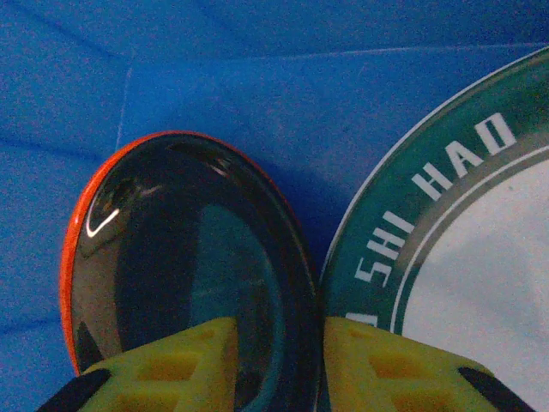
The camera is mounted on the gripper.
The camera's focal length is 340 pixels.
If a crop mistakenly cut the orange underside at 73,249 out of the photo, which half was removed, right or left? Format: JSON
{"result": "left"}

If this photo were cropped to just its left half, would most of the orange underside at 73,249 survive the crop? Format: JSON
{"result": "yes"}

